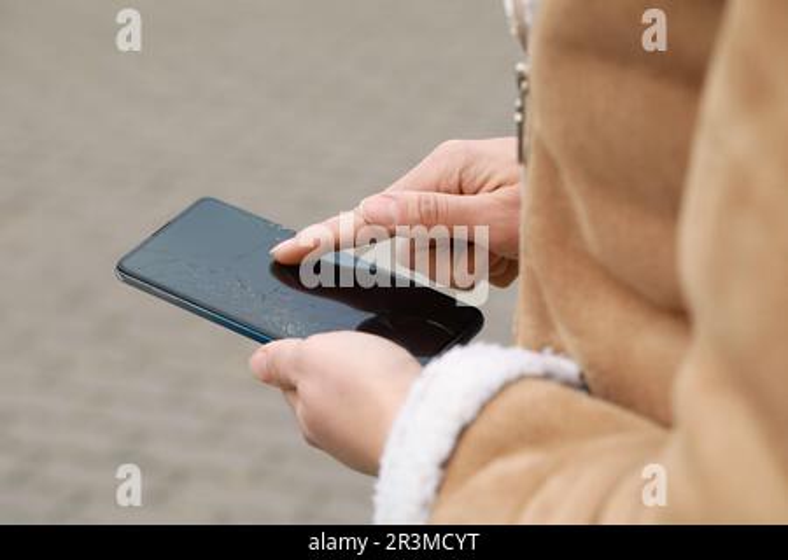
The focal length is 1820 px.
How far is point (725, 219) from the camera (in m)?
0.470
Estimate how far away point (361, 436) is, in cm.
59.8
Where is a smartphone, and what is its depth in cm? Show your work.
Pixel: (277, 293)
Edges: (126, 254), (477, 331)
Span in pixels = sqrt((477 - 126)^2 + (331 - 254)^2) = 359 px
Actual span ≈ 14.5 cm
Depth = focal length * actual span / span in pixels = 1820 * 14.5 / 359 = 73.5 cm
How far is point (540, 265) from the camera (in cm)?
57.3
